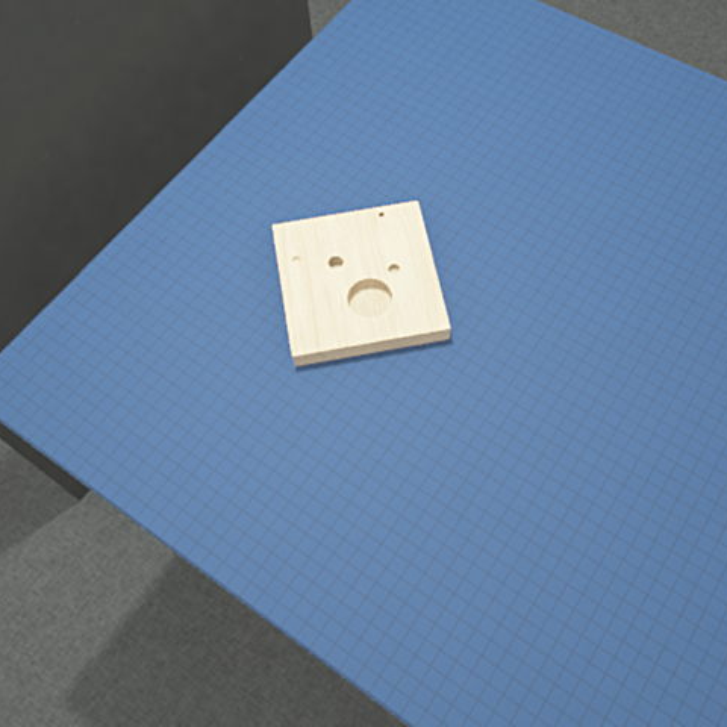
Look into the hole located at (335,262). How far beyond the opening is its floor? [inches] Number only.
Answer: 0.6
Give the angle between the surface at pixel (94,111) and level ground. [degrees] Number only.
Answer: 90
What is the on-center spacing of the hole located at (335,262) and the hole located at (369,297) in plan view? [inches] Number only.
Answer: 2.4
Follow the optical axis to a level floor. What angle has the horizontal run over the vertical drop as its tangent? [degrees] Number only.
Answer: 27
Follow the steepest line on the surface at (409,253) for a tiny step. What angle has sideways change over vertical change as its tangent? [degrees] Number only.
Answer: 90
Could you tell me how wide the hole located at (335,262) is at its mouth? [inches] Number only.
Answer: 0.7
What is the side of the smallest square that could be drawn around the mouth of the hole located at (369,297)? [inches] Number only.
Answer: 2.0
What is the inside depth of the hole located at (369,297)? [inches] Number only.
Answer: 0.7
